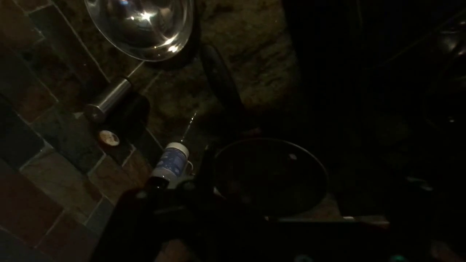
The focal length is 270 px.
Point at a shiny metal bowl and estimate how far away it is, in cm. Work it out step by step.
Pixel: (145, 29)
Edges: (99, 31), (191, 31)
Apparent span = 191 − 99 = 92 px
Physical span ≈ 11.1 cm
Depth = focal length × physical span ÷ apparent span = 270 × 11.1 ÷ 92 = 32.6 cm
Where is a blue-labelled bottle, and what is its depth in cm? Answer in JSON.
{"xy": [171, 161], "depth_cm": 45.6}
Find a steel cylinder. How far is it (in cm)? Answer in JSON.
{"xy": [109, 100], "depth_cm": 38.4}
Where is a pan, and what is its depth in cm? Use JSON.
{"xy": [273, 178], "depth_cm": 50.4}
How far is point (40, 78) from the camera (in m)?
0.322
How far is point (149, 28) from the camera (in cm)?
31.9
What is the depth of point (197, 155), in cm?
51.3
